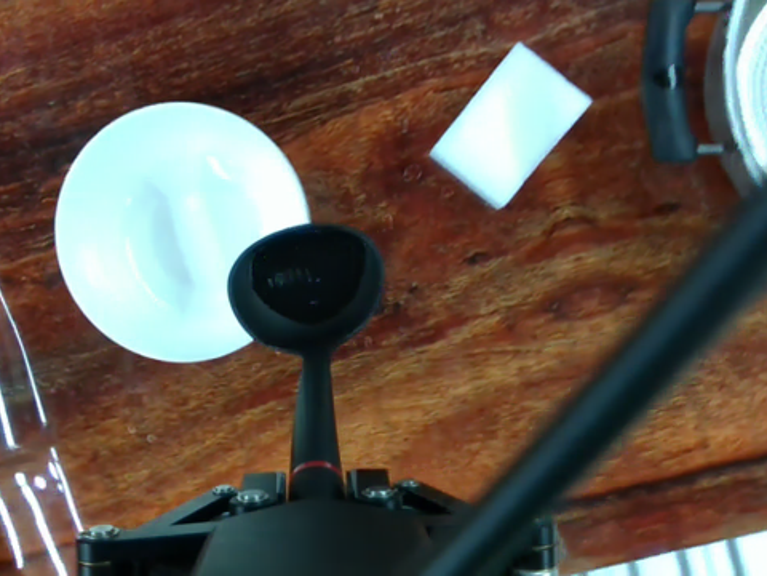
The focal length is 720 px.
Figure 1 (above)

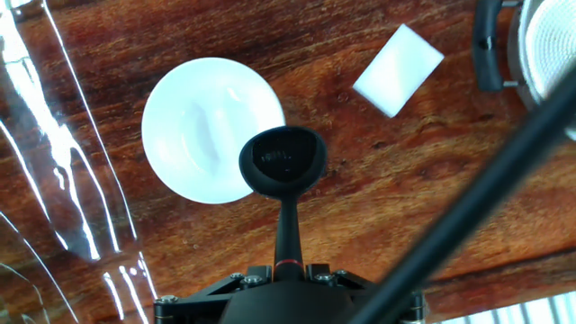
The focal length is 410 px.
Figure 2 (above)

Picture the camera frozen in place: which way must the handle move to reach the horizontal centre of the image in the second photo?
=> Left.
